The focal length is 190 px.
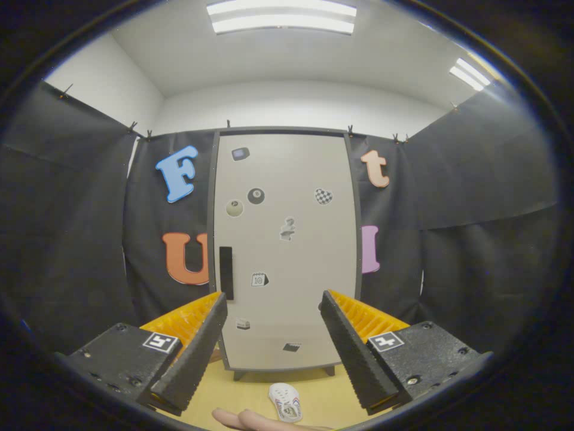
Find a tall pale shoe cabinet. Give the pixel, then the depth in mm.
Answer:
(286, 251), 448 mm

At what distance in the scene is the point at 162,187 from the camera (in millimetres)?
970

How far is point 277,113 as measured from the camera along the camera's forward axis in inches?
55.94

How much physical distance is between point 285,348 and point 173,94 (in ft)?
8.680

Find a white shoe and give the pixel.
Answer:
[286,401]

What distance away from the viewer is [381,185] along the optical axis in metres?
1.152

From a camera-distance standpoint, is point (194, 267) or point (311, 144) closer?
point (311, 144)

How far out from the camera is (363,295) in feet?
3.633

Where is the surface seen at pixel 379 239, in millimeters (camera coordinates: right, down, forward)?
(597, 170, 1129)

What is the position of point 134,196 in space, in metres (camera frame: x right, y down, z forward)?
(-0.929, -0.142, 0.905)

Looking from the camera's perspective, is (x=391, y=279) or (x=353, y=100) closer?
(x=391, y=279)

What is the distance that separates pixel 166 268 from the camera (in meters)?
0.885

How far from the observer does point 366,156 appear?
3.887 feet

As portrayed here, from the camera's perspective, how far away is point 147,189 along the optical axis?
96.6 centimetres

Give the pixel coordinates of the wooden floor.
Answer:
(241,389)

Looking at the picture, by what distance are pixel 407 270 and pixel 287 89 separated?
202.7 cm

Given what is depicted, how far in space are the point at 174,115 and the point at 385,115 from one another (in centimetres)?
212.2

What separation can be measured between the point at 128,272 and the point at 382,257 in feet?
5.309

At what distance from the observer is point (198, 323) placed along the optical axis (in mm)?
90

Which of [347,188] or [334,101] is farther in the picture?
[334,101]
